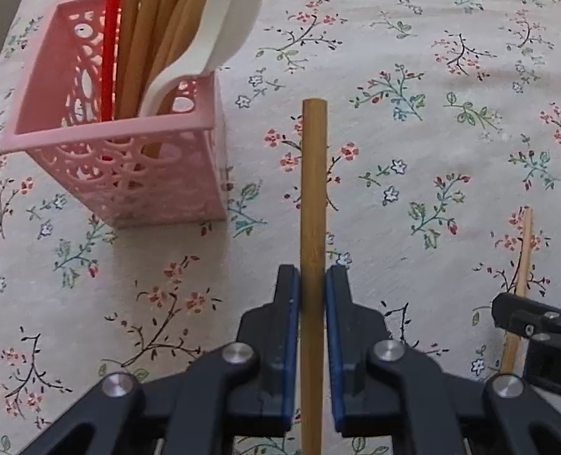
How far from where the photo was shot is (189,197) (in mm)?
167

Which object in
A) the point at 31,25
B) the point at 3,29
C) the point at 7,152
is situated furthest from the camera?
the point at 3,29

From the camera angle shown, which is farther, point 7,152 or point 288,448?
point 288,448

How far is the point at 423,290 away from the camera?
0.192 meters

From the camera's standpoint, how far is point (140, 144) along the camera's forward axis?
116mm

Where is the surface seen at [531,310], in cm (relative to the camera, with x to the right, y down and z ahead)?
(11.1, 4.1, 14.7)

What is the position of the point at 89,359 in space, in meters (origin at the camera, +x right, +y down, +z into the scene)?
(-0.099, 0.071, 0.177)

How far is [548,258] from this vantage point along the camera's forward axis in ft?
0.644

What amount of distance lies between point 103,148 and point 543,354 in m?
0.167

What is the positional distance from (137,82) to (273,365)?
11.4cm

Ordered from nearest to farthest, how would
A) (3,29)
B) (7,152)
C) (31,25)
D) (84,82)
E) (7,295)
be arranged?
1. (7,152)
2. (84,82)
3. (7,295)
4. (31,25)
5. (3,29)

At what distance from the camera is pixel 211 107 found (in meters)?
0.109

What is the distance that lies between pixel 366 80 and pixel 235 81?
0.272 ft

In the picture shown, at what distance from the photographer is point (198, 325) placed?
18.5 centimetres

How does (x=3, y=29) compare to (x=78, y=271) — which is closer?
(x=78, y=271)

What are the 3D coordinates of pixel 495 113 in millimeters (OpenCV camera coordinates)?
(145, -75, 226)

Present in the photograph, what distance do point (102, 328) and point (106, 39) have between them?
13.8 cm

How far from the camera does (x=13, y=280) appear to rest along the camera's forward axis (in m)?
0.185

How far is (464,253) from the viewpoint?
198 millimetres

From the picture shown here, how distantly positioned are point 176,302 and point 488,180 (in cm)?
19.1

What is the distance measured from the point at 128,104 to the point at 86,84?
0.046 m

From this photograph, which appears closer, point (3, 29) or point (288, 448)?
point (288, 448)

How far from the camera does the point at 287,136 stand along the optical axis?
0.712ft
